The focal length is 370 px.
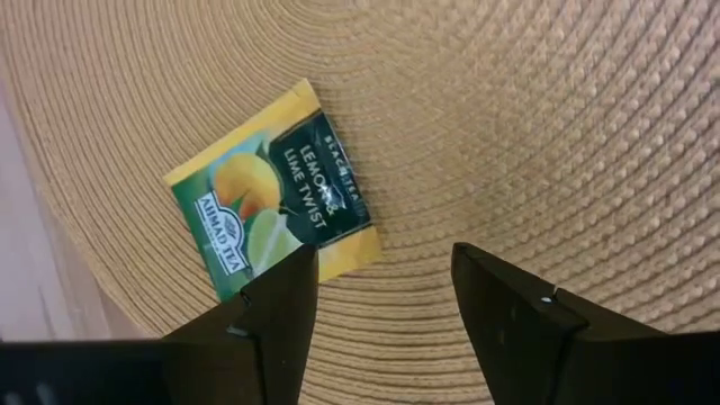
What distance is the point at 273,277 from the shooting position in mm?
81

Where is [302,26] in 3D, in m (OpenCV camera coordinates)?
(-0.019, -0.062, 0.128)

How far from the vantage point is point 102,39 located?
164mm

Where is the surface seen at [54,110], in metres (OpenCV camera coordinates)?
(-0.150, -0.045, 0.180)

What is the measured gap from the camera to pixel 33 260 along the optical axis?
0.643 ft

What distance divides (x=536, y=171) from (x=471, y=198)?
20 millimetres

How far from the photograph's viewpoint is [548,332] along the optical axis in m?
0.062

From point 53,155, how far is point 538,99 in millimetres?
220

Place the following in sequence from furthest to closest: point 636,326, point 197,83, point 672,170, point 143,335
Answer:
point 143,335 → point 197,83 → point 672,170 → point 636,326

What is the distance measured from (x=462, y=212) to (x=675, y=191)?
0.178ft

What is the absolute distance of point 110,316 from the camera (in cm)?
17.9

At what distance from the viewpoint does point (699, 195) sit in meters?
0.092

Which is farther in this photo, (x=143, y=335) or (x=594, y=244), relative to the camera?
(x=143, y=335)

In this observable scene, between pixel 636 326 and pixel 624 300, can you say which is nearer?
pixel 636 326

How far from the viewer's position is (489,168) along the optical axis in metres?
0.110

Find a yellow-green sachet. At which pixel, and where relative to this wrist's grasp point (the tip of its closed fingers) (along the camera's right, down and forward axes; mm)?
(272, 207), offset (-42, -16, 28)

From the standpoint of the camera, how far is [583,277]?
0.343 feet
